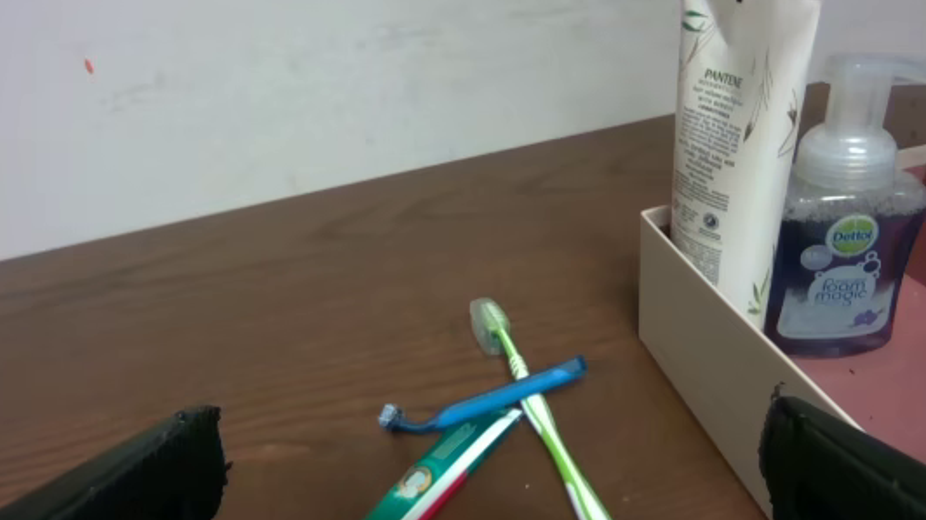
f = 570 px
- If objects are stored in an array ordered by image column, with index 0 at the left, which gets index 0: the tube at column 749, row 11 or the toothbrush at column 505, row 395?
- the toothbrush
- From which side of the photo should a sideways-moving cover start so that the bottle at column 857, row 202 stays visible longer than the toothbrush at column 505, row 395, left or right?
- left
